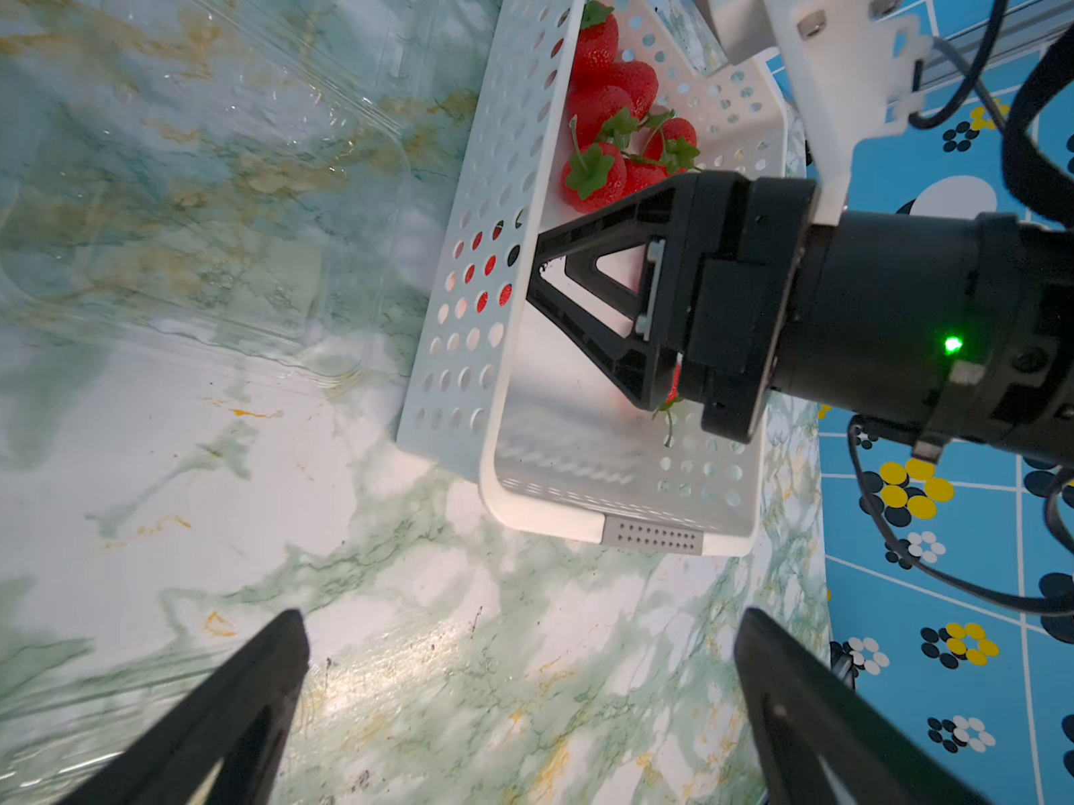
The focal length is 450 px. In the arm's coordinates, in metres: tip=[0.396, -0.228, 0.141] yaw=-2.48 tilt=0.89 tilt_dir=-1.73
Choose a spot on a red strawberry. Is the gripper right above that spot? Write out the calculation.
Red strawberry: pixel (592, 104)
Spot straight below the gripper: (314, 532)
Gap right in the image ≈ 0.140 m
Gap up in the image ≈ 0.219 m
Image right, in the arm's axes = (cos(yaw), sin(yaw)) = (cos(-2.48), sin(-2.48)) = (-0.789, -0.614)
Image up, in the arm's axes = (-sin(yaw), cos(yaw)) = (0.614, -0.789)
Move = gap right × image right + gap up × image up = 0.140 × (-0.789, -0.614) + 0.219 × (0.614, -0.789) = (0.024, -0.259) m
Goal = tip + move = (0.396, -0.228) + (0.024, -0.259) = (0.420, -0.487) m
Distance to move = √(0.024² + (-0.259)²) = 0.260 m
Lined up (within 0.02 m)? 0.260 ≥ 0.02, so no
